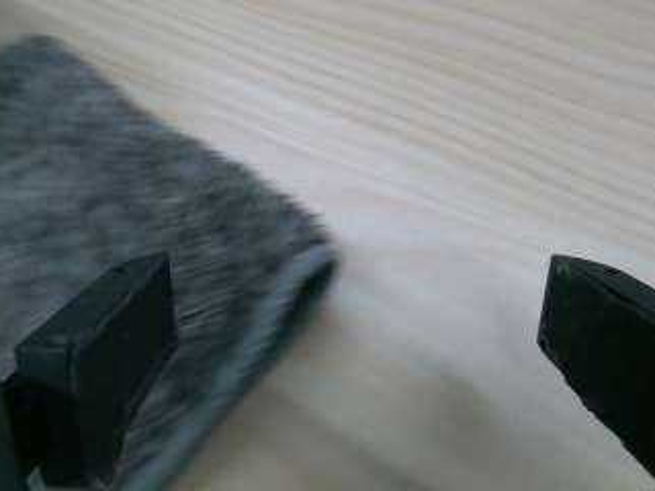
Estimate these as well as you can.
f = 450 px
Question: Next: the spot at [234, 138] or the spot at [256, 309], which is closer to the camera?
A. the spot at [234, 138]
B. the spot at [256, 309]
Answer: B

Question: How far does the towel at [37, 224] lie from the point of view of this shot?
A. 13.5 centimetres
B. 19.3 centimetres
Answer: A

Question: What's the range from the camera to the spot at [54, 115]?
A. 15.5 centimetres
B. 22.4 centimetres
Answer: A

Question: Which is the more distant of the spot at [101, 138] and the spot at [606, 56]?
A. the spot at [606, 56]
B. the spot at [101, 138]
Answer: A

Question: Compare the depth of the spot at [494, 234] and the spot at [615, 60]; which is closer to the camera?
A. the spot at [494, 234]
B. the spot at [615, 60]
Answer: A

